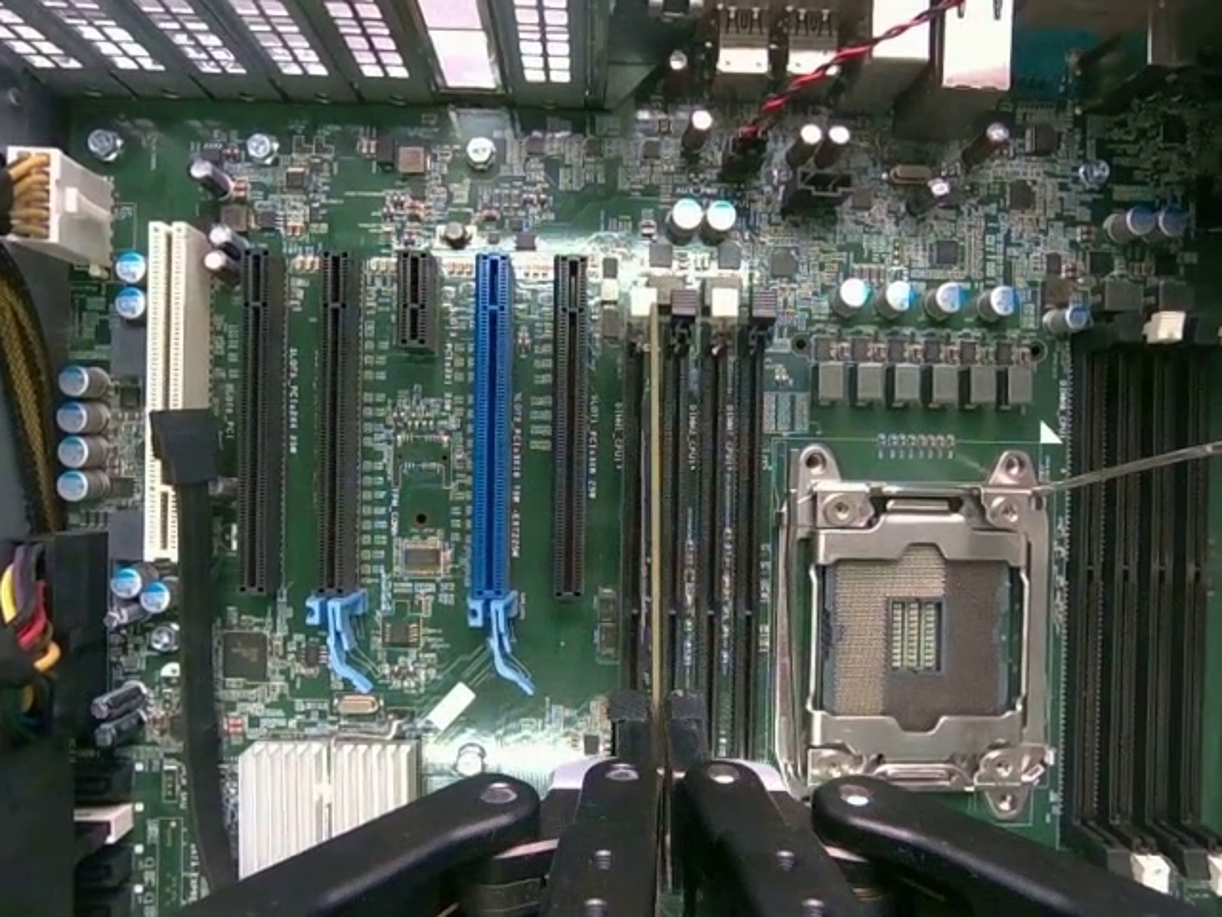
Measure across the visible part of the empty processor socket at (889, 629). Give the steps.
Real span ≈ 7.6 cm
Opposite edges: (776, 625), (1047, 635)
Span in pixels = √((1047 - 776)² + (635 - 625)²) = 271 px
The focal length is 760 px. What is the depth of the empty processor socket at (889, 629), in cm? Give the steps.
Depth = focal length · real span / span in pixels = 760 · 7.6 / 271 = 21.3 cm
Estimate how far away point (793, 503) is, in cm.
20.4
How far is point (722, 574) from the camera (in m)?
0.205
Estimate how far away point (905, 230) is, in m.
0.208
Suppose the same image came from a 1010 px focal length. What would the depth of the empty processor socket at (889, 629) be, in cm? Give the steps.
Depth = focal length · real span / span in pixels = 1010 · 7.6 / 271 = 28.3 cm
